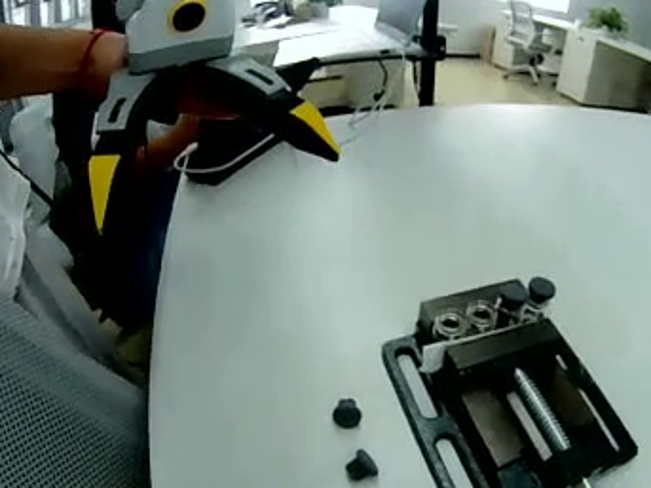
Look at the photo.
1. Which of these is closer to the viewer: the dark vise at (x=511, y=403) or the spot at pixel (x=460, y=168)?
That's the dark vise at (x=511, y=403).
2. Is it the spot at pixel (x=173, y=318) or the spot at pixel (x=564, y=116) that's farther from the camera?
Farther: the spot at pixel (x=564, y=116)
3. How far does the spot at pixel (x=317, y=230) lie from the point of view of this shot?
I'd estimate 0.413 m.
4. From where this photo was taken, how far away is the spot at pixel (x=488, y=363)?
Roughly 0.216 m from the viewpoint.
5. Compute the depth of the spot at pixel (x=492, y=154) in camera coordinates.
It's roughly 0.534 m from the lens.
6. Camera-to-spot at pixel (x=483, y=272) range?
Approximately 0.340 m.
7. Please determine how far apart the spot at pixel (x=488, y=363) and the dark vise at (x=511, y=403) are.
About 0.029 m apart.
